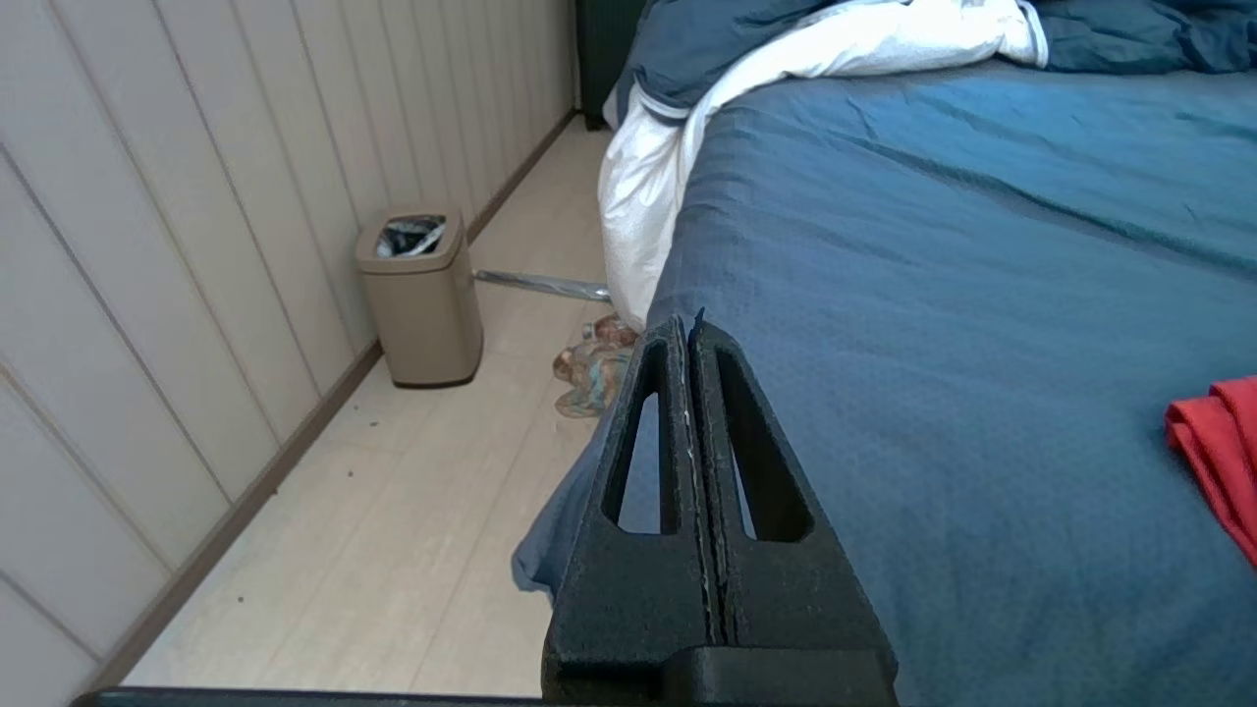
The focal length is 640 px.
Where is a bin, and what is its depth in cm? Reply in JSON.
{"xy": [420, 288], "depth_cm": 96.8}
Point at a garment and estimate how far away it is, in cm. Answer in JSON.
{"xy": [1211, 423], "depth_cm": 32.4}
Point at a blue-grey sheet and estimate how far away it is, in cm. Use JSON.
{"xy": [966, 244], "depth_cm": 49.5}
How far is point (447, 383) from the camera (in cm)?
107.5
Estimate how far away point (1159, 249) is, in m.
0.492
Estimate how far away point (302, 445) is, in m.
0.948
